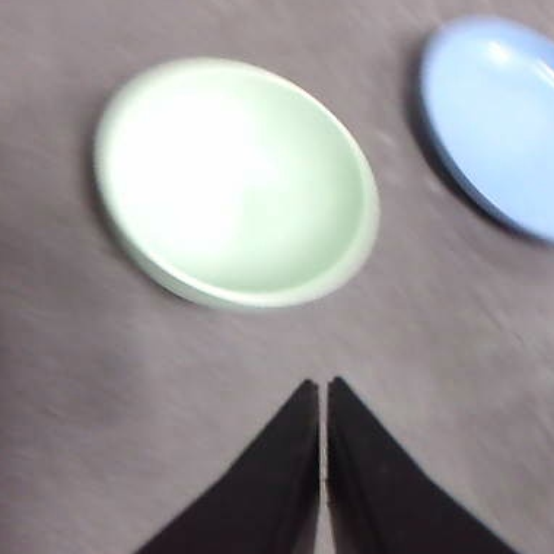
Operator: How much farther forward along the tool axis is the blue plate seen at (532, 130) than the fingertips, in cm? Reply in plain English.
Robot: In the pointing direction, the distance still to close between the jaws and the blue plate seen at (532, 130) is 41.3 cm.
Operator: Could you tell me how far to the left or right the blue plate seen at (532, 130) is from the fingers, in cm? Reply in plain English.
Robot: The left-right offset of the blue plate seen at (532, 130) with respect to the end effector is 16.3 cm to the right.
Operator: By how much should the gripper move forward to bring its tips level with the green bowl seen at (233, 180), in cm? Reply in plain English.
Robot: Measured along the approach axis, the fingertips are short of the green bowl seen at (233, 180) by 26.5 cm.
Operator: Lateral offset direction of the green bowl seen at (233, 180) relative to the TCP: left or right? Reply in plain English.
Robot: The green bowl seen at (233, 180) is positioned to the gripper's left.
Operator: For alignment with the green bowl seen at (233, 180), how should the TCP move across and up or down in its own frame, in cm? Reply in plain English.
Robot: The sideways and vertical offset from the gripper's axis to the green bowl seen at (233, 180) is 5.3 cm to the left and 3.0 cm down.
